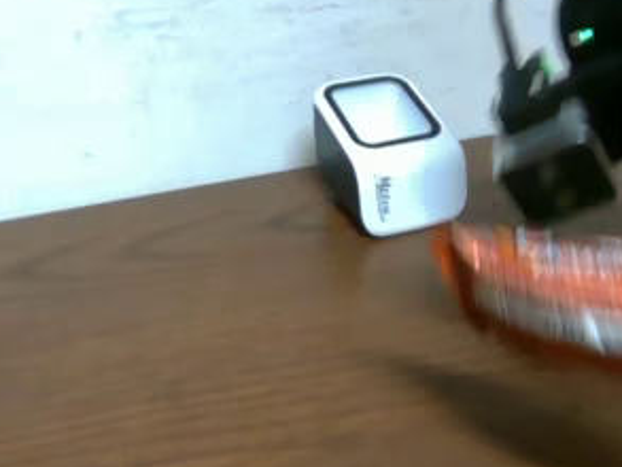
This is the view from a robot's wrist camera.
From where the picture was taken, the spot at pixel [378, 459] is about 32.3 cm away.
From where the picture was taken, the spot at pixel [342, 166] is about 52.2 cm away.
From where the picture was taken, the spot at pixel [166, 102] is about 58.6 cm away.
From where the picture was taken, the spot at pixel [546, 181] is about 29.0 cm away.
